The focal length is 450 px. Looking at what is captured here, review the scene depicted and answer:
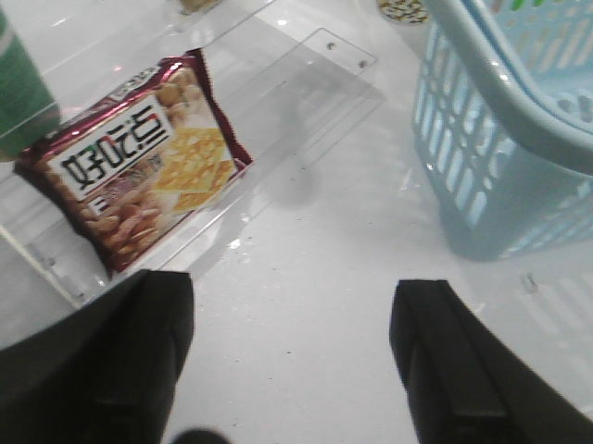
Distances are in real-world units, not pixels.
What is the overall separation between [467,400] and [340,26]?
523 mm

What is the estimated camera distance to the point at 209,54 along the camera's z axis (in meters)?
0.52

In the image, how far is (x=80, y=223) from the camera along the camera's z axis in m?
0.32

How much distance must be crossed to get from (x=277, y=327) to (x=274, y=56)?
30.9 centimetres

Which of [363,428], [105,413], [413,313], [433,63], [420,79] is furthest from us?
[420,79]

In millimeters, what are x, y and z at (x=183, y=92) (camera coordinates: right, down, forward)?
(-82, -79, 331)

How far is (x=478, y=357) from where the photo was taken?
0.272 ft

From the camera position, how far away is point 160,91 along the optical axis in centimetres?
31.7

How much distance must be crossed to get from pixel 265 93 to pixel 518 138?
30.9 centimetres

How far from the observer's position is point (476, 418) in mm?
71

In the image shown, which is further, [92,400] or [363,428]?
[363,428]

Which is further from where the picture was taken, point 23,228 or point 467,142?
point 23,228

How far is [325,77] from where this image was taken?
1.621 ft

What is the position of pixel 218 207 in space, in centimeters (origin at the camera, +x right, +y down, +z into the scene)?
(-7.1, 0.6, 40.6)

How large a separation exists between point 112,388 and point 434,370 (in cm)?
5.5

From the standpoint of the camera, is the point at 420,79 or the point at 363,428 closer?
the point at 363,428

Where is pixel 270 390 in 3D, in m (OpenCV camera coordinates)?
(-0.019, 0.135, 0.326)

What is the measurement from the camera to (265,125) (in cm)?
46.1

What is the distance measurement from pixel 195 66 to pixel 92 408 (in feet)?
0.97

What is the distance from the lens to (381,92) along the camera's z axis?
1.573 ft

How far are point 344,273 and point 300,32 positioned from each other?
30.7cm

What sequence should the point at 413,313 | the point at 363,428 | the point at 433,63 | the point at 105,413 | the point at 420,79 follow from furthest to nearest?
the point at 420,79 > the point at 433,63 > the point at 363,428 > the point at 413,313 > the point at 105,413

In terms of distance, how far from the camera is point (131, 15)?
558 mm
